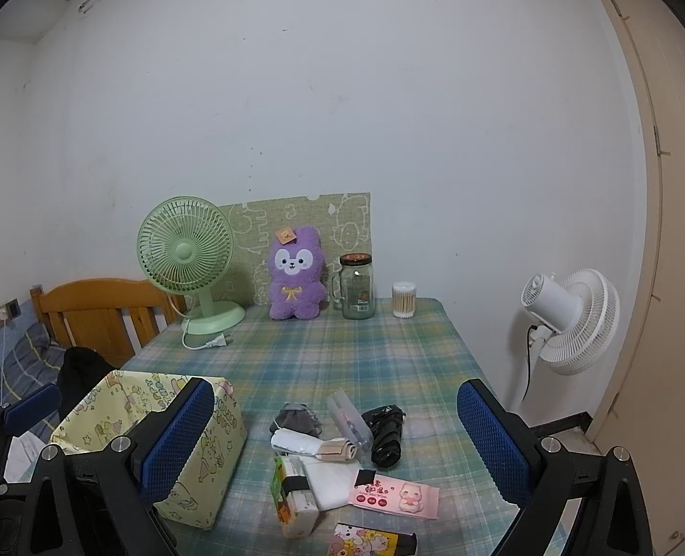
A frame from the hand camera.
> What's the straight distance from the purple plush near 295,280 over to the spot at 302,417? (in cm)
About 38.4 cm.
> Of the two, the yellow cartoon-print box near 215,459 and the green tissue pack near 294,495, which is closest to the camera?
The green tissue pack.
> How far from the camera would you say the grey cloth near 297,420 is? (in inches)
About 12.8 in.
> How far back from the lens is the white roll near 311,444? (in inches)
About 10.8 in.
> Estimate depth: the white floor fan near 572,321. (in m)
About 0.561 m.
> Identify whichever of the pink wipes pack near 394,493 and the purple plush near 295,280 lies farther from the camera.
The purple plush.
